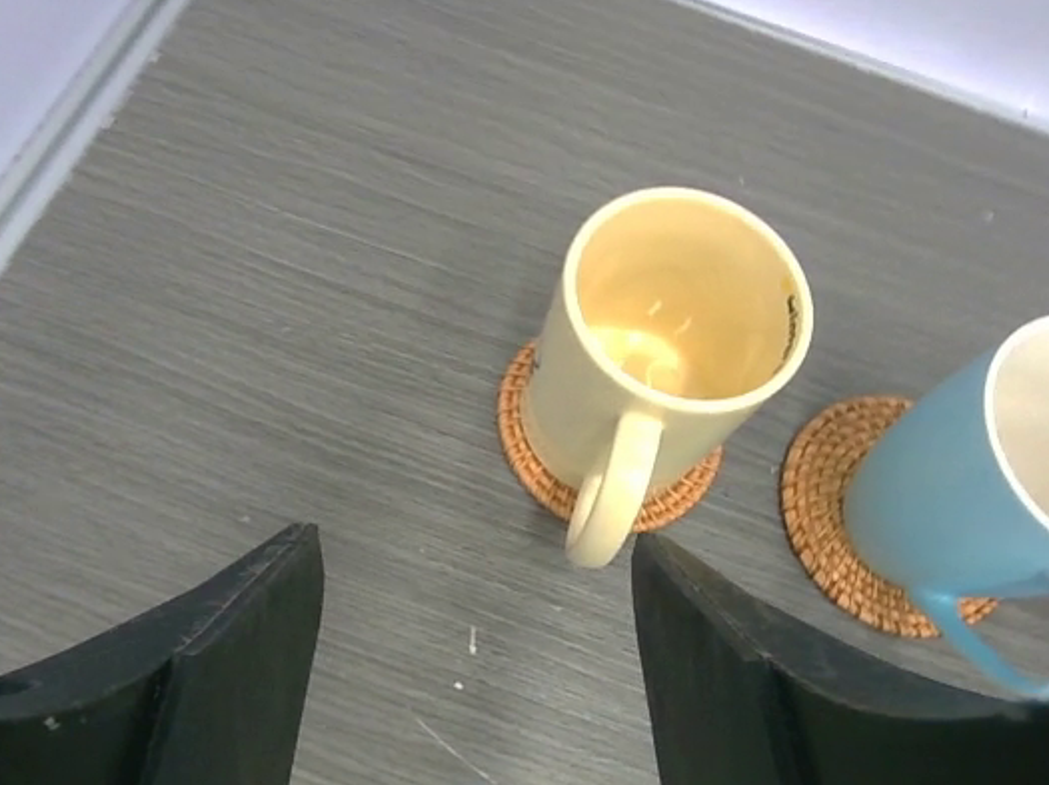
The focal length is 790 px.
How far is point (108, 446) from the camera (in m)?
0.311
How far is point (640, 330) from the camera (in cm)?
31.3
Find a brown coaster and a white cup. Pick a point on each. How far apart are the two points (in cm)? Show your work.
Brown coaster: pixel (826, 454), depth: about 33.7 cm
White cup: pixel (678, 324), depth: about 30.3 cm
Gap across the image: about 8.8 cm
Depth gap = 33.7 - 30.3 = 3.4 cm
Straight-line distance = sqrt(gap across the image^2 + depth gap^2) = sqrt(8.8^2 + 3.4^2) = 9.4 cm
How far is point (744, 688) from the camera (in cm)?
8.5
